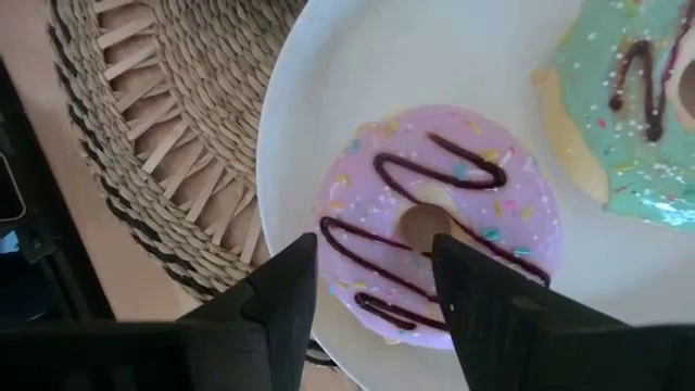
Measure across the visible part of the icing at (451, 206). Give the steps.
True size ≈ 7.7 cm
Opposite edges: (330, 289), (528, 154)
Size in the image = sqrt((528 - 330)^2 + (289 - 154)^2) = 240 px
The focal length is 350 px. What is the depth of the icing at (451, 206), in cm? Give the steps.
Distance = focal length * true size / size in the image = 350 * 7.7 / 240 = 11.2 cm
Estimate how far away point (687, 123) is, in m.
0.092
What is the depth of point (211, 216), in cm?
17.2
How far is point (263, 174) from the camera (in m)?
0.133
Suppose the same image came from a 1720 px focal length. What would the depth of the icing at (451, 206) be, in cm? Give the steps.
Distance = focal length * true size / size in the image = 1720 * 7.7 / 240 = 55.2 cm
